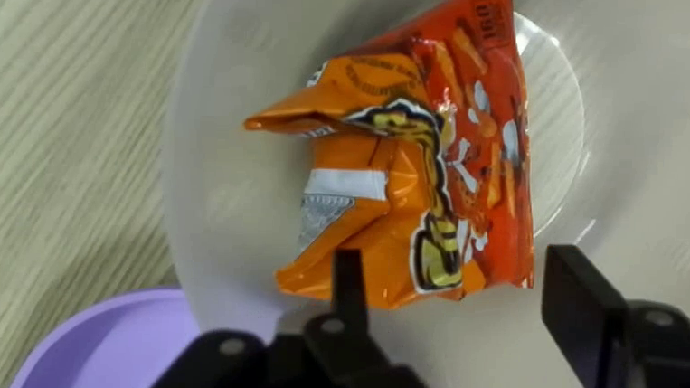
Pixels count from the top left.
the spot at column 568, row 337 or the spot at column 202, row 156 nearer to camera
I'd say the spot at column 568, row 337.
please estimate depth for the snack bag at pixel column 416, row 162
Looks like 208 millimetres.
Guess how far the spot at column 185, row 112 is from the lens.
168 millimetres or so.
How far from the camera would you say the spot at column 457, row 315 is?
I'd estimate 272 millimetres.
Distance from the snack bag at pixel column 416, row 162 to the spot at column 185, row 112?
roughly 76 millimetres
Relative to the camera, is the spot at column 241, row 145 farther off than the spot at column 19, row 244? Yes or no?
No.
